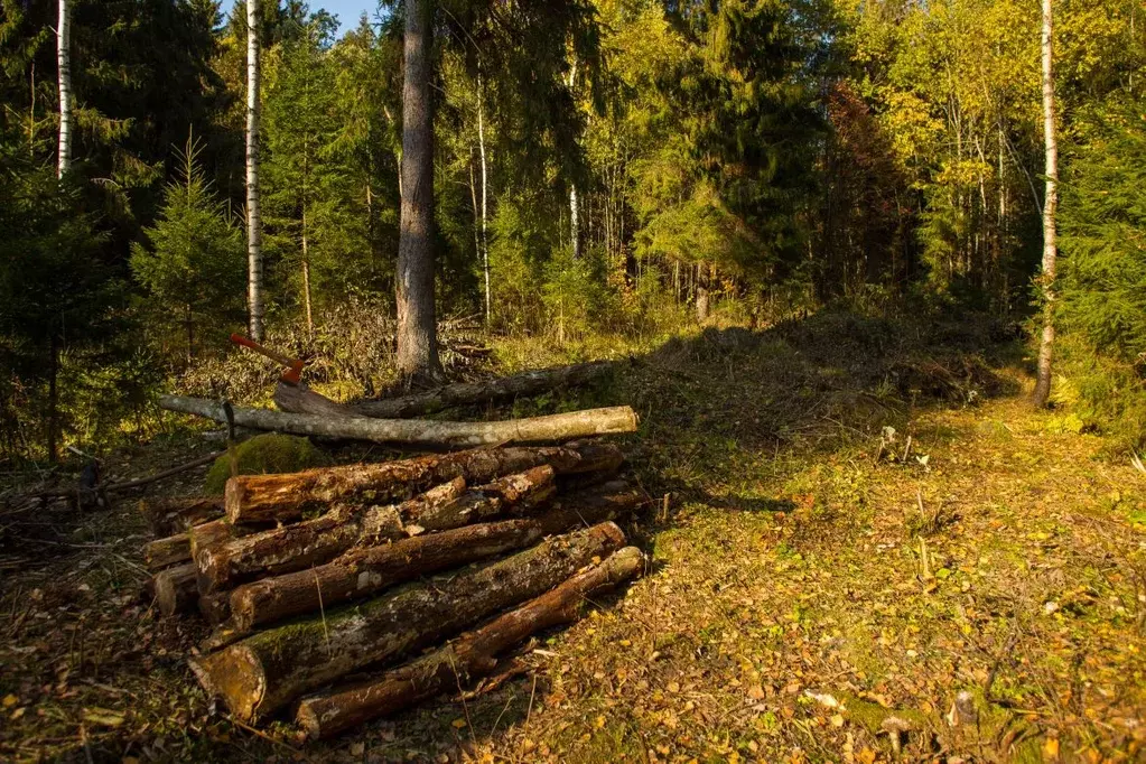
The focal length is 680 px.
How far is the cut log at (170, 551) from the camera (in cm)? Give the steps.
Opposite edges: (144, 559), (191, 546)
Physical size ≈ 33.7 cm
Size in pixels = √((191 − 144)² + (559 − 546)²) = 49 px
Distance from the camera = focal length × physical size ÷ size in pixels = 680 × 33.7 ÷ 49 = 467.7 cm
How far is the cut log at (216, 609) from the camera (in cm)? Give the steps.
Opposite edges: (216, 592), (216, 624)
Physical size ≈ 19.4 cm
Size in pixels = 624 − 592 = 32 px
Distance from the camera = focal length × physical size ÷ size in pixels = 680 × 19.4 ÷ 32 = 412.2 cm
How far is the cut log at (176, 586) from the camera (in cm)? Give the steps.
Opposite edges: (176, 565), (176, 614)
Physical size ≈ 32.0 cm
Size in pixels = 614 − 565 = 49 px
Distance from the camera = focal length × physical size ÷ size in pixels = 680 × 32.0 ÷ 49 = 444.1 cm
